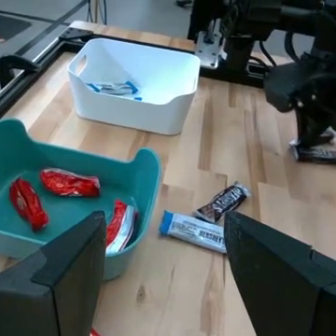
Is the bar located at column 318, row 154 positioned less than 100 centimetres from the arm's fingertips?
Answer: Yes
